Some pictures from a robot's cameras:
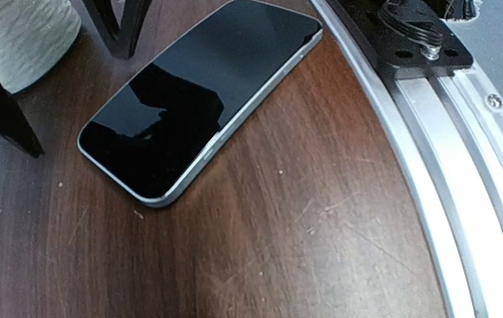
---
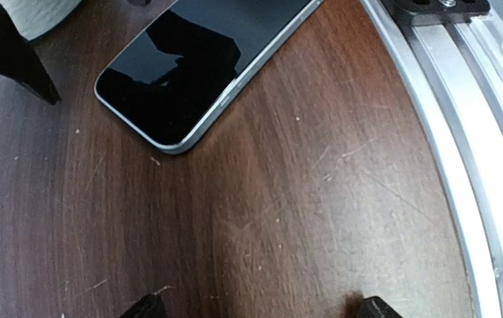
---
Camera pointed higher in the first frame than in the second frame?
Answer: yes
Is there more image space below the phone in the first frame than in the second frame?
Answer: no
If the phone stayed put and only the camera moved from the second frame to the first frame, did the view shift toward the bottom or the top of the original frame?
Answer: the top
